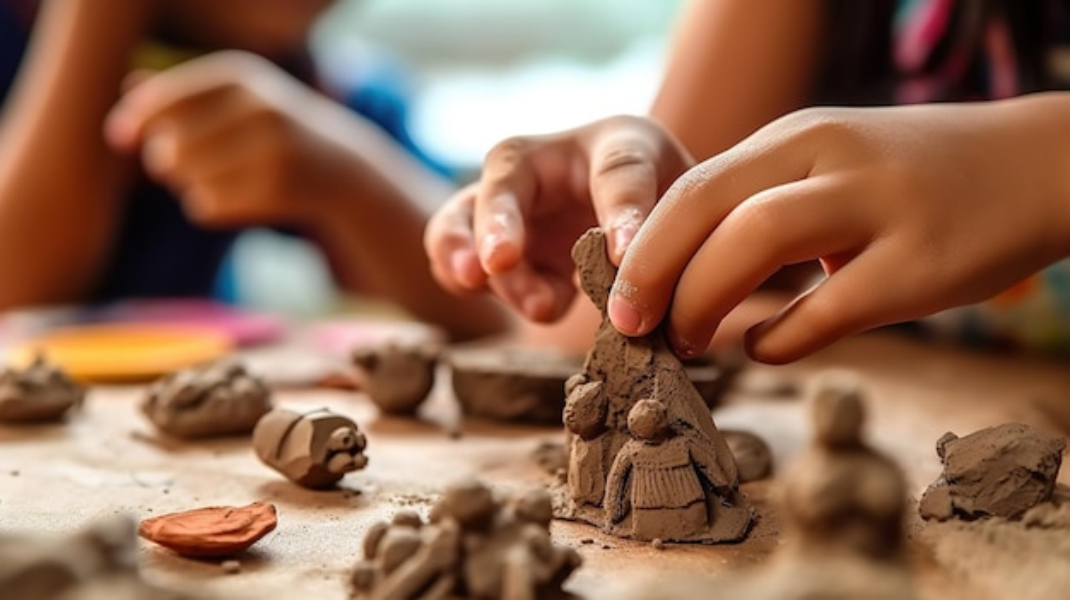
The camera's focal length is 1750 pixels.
[request] Along whichever side is longest, how long is the flat clay disc at x=211, y=529, in centimetres? Format: JSON
[reply] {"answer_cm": 3.4}
[request] Report the longest visible dimension of the clay figure at x=612, y=407. Use centimetres. Format: JSON
[reply] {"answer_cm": 8.2}
[request] I'm wondering how far the clay figure at x=612, y=407 is from the flat clay disc at x=211, y=529. Use centimetres. Format: JSON
[reply] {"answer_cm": 10.7}
